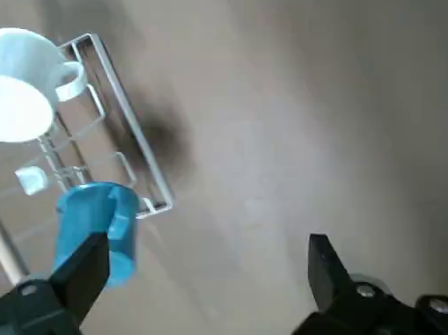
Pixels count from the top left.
[request] If this photo were mirrored by mistake, on which side of the white cup @ (11, 91) would the light blue cup @ (91, 207) appear, right or left?
[reply] left
[request] Answer true or false: in the wrist camera view, the gripper is to the left of the white cup @ (11, 91).
[reply] false
[request] When a scanner sweeps this picture from top to bottom, does it reach the light blue cup @ (91, 207) earlier than the white cup @ (11, 91)?
[reply] no
[request] Reading the image line by line, starting at the top like a page of text, which of the white cup @ (11, 91) or the light blue cup @ (91, 207) comes later?
[reply] the light blue cup
